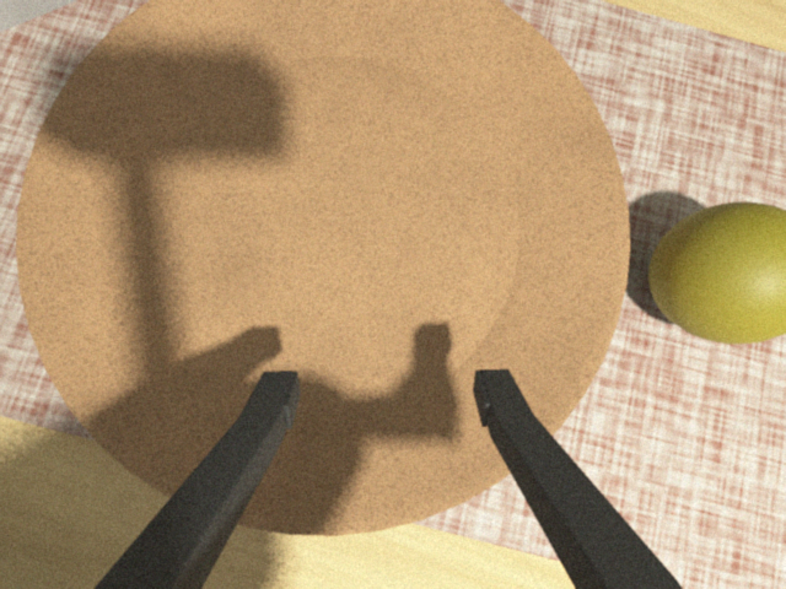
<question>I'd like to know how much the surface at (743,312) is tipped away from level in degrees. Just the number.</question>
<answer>51</answer>
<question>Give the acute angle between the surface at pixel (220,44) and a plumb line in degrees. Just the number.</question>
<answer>69</answer>
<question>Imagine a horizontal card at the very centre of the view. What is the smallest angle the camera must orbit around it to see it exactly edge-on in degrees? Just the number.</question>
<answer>81</answer>
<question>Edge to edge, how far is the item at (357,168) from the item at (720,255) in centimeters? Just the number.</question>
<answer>1.0</answer>
